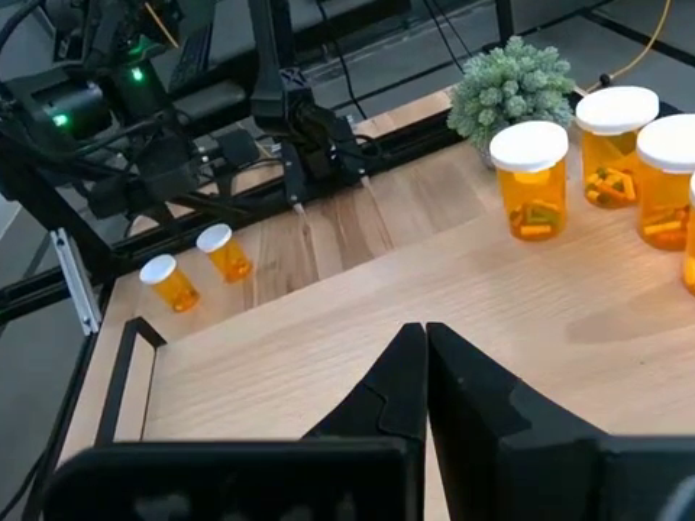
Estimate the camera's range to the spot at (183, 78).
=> 43.4 inches
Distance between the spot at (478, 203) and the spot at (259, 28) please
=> 13.6 inches
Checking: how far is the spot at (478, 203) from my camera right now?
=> 22.8 inches
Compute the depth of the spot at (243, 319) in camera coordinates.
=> 13.9 inches
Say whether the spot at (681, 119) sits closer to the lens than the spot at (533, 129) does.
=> yes
